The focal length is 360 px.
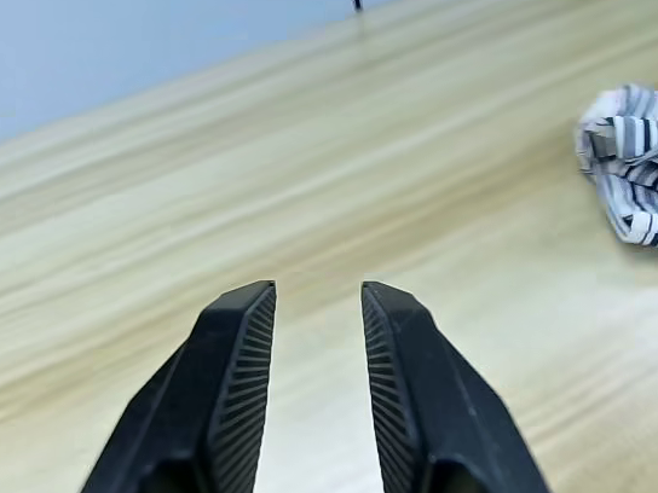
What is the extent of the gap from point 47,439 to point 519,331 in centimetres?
25.8

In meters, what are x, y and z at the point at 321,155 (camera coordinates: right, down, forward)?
(-0.008, -0.089, 0.366)

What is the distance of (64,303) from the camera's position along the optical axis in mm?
274

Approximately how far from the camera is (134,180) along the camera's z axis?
15.95 inches

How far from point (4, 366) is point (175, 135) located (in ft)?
1.069

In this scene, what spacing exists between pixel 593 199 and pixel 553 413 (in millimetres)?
157

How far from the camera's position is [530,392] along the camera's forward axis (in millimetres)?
162

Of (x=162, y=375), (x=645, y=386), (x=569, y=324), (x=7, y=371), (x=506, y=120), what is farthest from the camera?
(x=506, y=120)

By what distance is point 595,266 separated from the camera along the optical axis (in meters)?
0.205

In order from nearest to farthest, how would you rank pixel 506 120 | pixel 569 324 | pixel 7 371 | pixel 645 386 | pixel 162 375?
pixel 162 375, pixel 645 386, pixel 569 324, pixel 7 371, pixel 506 120

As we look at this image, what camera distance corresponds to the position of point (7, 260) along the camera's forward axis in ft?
1.101

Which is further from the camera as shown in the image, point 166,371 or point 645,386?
point 645,386

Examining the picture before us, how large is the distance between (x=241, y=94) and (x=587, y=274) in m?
0.490

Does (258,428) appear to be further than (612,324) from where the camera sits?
No

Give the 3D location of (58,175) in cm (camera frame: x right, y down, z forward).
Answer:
(-33.3, -8.6, 45.8)

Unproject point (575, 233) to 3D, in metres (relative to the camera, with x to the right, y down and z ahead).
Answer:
(0.151, -0.007, 0.226)

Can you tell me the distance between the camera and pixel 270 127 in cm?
43.8

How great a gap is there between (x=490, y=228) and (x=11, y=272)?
395mm

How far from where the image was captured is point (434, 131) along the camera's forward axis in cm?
35.3

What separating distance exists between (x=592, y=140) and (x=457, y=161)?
9.2cm

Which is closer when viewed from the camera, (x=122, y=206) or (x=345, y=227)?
(x=345, y=227)

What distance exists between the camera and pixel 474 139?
0.328 metres

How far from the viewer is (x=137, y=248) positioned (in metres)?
0.310
